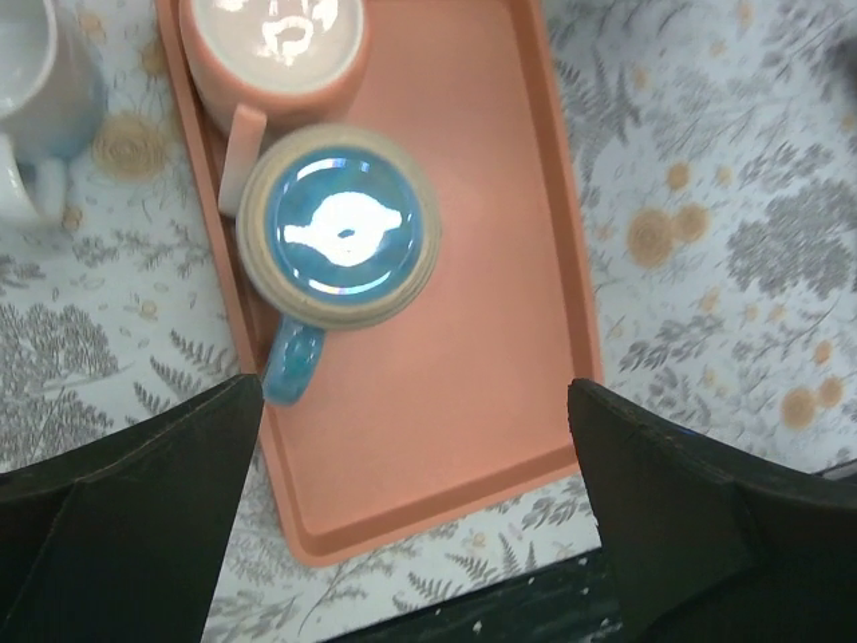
how far is the hand from the blue mug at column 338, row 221 at the finger tips
[a] 1.2 cm
[b] 8.9 cm
[c] 4.5 cm
[d] 2.3 cm
Answer:
b
